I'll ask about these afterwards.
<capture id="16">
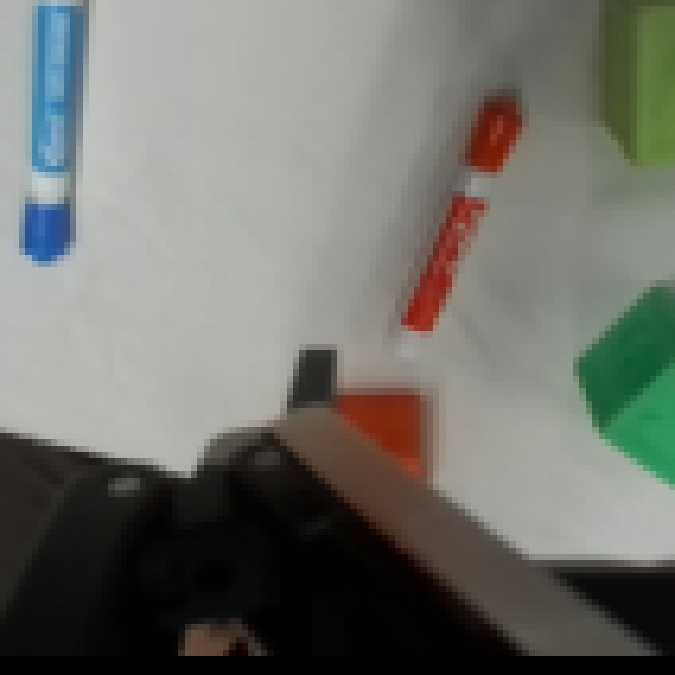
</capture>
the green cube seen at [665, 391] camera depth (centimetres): 30.5
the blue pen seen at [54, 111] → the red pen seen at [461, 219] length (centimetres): 16.6
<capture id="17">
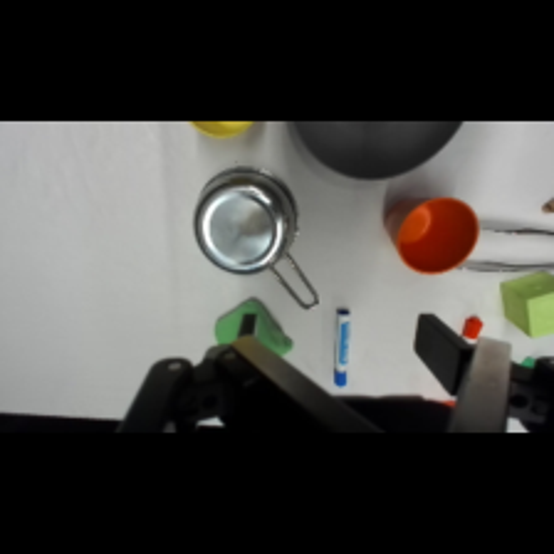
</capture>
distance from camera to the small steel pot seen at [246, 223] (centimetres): 32.5
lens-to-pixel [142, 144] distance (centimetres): 35.1
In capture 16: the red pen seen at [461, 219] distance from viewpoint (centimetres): 31.3
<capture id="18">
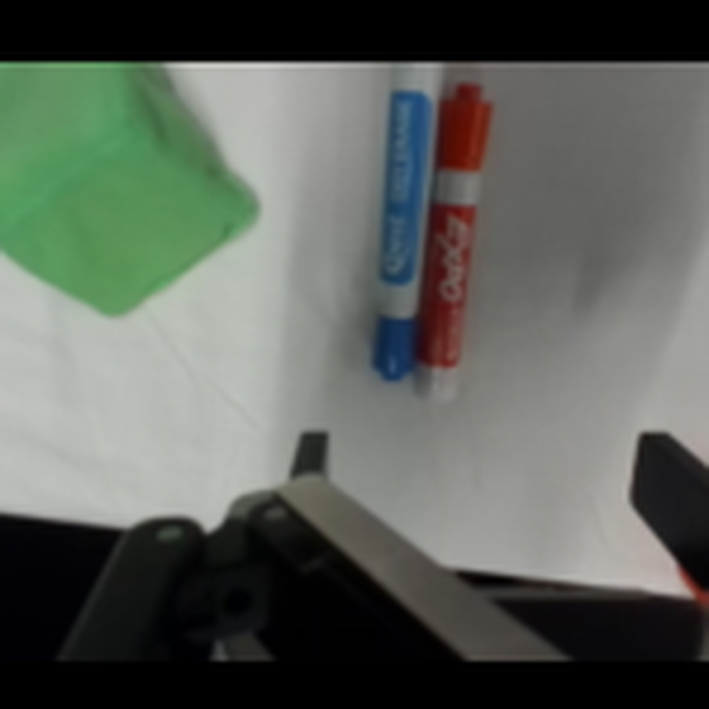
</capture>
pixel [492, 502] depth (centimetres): 27.4
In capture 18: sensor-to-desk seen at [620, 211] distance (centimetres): 22.2
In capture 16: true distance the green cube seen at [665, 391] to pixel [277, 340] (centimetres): 17.2
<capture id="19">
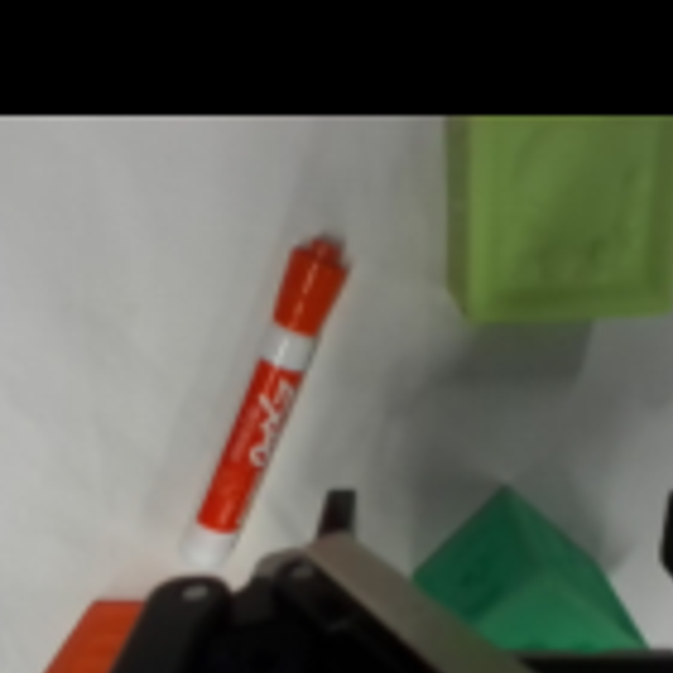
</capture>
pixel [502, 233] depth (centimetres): 14.4
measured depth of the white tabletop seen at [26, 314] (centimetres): 20.7
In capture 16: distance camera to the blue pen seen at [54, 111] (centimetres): 30.0
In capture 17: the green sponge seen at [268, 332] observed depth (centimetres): 39.9
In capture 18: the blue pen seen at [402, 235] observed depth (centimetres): 21.5
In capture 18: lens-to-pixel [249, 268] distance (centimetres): 23.8
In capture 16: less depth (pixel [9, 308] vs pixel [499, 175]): pixel [499, 175]
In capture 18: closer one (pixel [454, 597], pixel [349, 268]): pixel [454, 597]
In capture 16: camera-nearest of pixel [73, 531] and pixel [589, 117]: pixel [73, 531]
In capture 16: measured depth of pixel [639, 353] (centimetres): 31.9
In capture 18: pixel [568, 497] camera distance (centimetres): 27.1
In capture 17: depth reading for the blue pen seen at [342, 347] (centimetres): 42.3
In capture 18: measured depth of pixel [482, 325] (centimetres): 24.2
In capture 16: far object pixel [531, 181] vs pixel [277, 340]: pixel [277, 340]
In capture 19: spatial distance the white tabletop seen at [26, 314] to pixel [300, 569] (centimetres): 14.9
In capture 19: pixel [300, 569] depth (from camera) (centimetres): 10.4
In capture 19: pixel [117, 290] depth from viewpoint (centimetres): 20.4
